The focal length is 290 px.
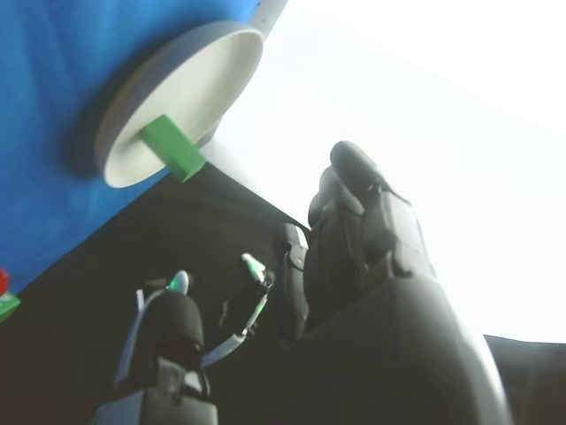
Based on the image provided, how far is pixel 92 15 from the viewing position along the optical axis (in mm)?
140

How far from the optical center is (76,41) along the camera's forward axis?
145mm

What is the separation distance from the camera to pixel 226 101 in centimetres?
36.3

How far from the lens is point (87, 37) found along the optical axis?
0.487ft

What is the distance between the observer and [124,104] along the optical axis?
0.19m

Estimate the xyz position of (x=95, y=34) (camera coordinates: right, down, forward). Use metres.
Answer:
(-0.110, -0.101, 0.151)

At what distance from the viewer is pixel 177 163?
30.5 centimetres

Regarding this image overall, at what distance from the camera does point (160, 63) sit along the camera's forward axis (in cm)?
19.1

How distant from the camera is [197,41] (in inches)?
7.73

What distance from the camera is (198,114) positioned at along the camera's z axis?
360 millimetres
